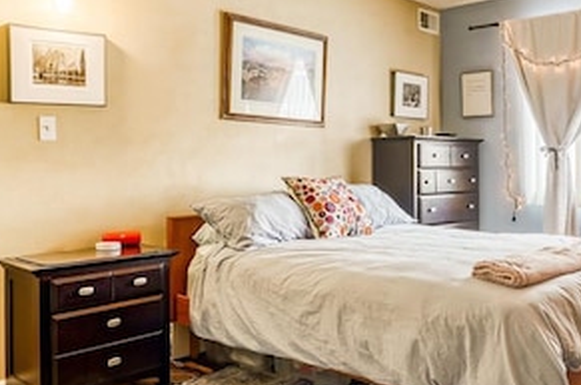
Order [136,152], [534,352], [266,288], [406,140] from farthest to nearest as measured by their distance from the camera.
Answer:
[406,140] > [136,152] > [266,288] > [534,352]

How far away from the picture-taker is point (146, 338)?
318 cm

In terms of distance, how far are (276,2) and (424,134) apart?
1.59 meters

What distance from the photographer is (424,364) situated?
2223 mm

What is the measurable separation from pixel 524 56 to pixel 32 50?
11.7 feet

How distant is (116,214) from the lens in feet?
11.9

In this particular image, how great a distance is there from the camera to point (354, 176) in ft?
16.2

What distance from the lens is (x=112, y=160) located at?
3.62 metres

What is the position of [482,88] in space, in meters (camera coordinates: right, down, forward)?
(1.72, -0.93, 5.27)

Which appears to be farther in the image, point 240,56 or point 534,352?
point 240,56

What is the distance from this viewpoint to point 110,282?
3.07 metres

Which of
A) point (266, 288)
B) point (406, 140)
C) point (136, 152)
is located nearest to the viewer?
point (266, 288)

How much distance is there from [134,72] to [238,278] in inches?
55.0

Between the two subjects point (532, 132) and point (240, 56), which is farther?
point (532, 132)

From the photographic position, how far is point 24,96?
3271 mm

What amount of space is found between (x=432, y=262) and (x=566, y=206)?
7.81 ft

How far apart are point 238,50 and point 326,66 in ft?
2.68

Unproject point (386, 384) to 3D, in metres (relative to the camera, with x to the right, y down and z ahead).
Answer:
(0.38, 0.75, 2.39)

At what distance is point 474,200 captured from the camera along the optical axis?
5.17 meters

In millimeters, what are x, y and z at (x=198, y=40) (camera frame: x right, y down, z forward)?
(-550, -953, 3969)

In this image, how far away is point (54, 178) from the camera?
3414 millimetres

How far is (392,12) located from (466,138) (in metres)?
1.26

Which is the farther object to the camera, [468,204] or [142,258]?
[468,204]
